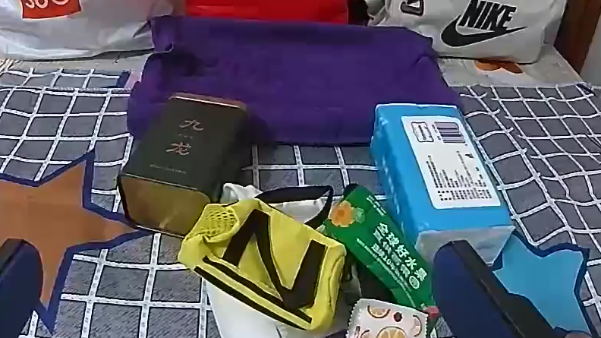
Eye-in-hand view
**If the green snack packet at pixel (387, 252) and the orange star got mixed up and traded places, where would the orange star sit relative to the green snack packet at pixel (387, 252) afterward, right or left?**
right

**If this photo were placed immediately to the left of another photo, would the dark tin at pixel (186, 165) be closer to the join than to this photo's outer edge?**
no

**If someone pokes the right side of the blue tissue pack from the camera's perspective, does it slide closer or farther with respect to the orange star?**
closer

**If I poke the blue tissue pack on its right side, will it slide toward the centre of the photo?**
yes

